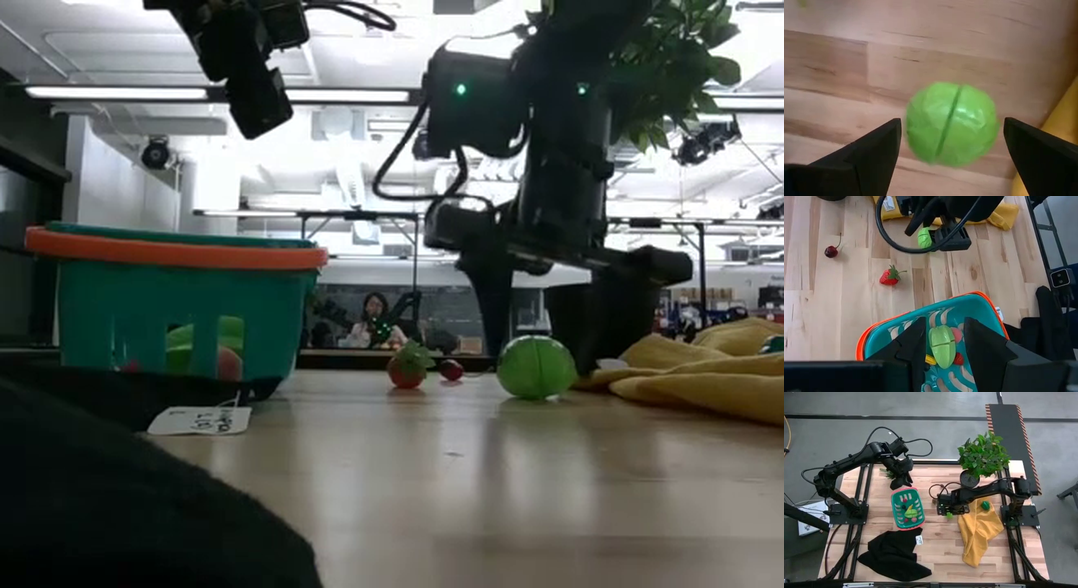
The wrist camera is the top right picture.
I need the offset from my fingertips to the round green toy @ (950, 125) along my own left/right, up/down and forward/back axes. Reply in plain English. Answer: To bring the fingertips to the round green toy @ (950, 125), the gripper must move 5 millimetres left, 12 millimetres up and 20 millimetres back.
